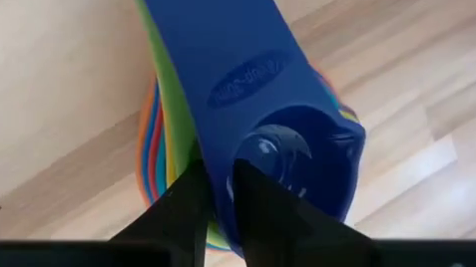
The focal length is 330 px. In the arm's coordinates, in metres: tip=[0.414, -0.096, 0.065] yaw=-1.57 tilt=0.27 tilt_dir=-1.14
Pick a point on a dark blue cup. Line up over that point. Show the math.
Dark blue cup: pixel (275, 125)
Where the gripper would land: (179, 119)
Offset right in the picture ≈ 0.019 m
Offset up in the picture ≈ 0.014 m
Picture right, in the arm's axes = (cos(yaw), sin(yaw)) = (cos(-1.57), sin(-1.57)) = (0.001, -1.000)
Picture up, in the arm's axes = (-sin(yaw), cos(yaw)) = (1.000, 0.001)
Move = offset right * picture right + offset up * picture up = 0.019 * (0.001, -1.000) + 0.014 * (1.000, 0.001) = (0.014, -0.019) m
Goal = tip + move = (0.414, -0.096) + (0.014, -0.019) = (0.428, -0.115) m
Distance to move = sqrt(0.014^2 + (-0.019)^2) = 0.024 m
Already lined up (within 0.02 m)? 0.024 >= 0.02, so no
